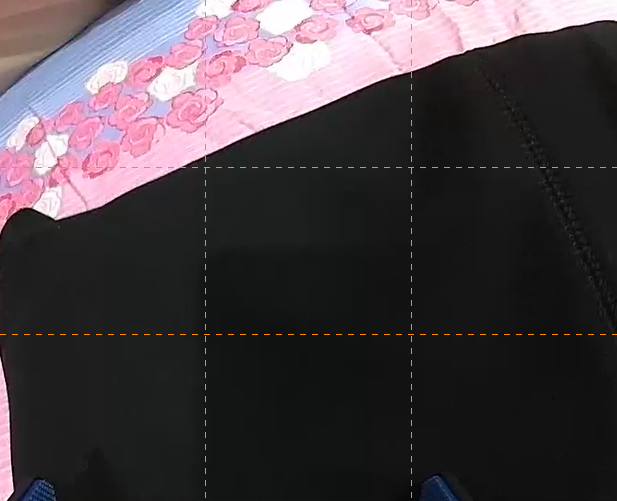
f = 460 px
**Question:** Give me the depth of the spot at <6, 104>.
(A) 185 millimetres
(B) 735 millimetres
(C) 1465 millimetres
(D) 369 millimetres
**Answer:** D

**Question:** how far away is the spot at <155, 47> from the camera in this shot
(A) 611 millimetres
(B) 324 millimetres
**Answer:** B

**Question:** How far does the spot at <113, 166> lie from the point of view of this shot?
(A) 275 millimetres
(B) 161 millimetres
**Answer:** A

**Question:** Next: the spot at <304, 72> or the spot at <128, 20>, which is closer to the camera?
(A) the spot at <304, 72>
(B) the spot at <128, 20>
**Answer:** A

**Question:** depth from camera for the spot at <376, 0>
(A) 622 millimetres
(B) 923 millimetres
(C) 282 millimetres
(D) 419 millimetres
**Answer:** C

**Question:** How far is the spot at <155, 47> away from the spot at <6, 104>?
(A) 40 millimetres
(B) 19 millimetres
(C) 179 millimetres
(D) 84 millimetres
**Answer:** C

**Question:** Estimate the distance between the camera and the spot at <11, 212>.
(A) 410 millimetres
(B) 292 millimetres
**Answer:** B

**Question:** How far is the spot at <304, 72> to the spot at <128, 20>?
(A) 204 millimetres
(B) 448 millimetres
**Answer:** A

